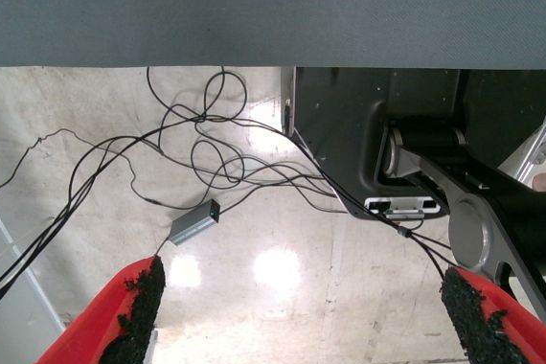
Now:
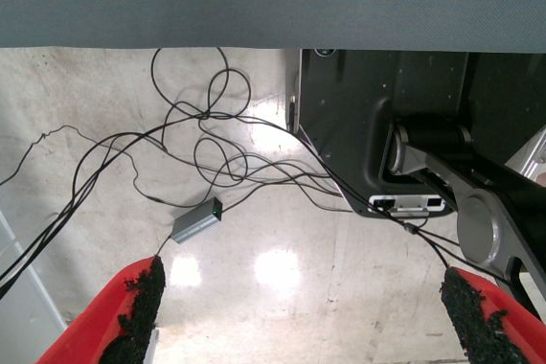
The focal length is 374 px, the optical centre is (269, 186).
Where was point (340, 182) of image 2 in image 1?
[334, 185]
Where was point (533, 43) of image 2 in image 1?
[507, 60]
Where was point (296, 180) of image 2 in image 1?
[293, 182]
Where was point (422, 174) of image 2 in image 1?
[417, 177]
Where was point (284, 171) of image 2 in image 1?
[281, 173]
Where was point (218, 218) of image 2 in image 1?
[216, 220]
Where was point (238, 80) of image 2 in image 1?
[234, 83]
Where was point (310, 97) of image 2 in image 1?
[305, 100]
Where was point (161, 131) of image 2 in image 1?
[158, 134]
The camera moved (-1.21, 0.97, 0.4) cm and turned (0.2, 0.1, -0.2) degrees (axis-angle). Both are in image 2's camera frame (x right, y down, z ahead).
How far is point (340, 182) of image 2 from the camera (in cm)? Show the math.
Same point in image 1: (334, 185)
Lens distortion: small
Without the rotation = (334, 185) rotated by (-0.2, -0.1, 0.2) degrees = (333, 187)
Shift in x = 333 - 340 = -7 px, too small to triangulate
Depth ≈ 93.1 cm
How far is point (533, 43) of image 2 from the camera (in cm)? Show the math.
Same point in image 1: (507, 60)
Lens distortion: small
Without the rotation = (507, 60) rotated by (-0.2, -0.1, 0.2) degrees = (506, 62)
Shift in x = 506 - 533 = -27 px
Pixels from centre = 506 - 269 = 237 px
Depth = (focal length × move right - pixels from centre × move ahead) / shift = (374 × (-1.21) - 237 × 0.4) / (-27) = (-452.54 - 94.8) / (-27) = -547.34 / (-27) = 20.3 cm
